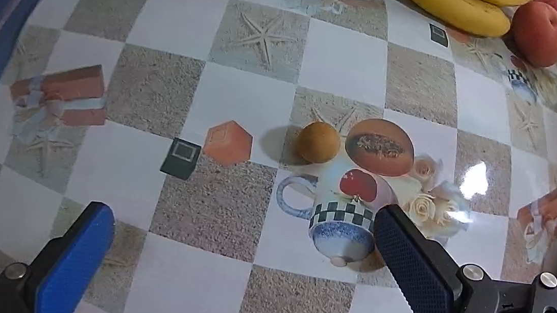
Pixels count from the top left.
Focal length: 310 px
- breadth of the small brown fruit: 27 millimeters
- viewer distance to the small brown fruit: 180 millimeters
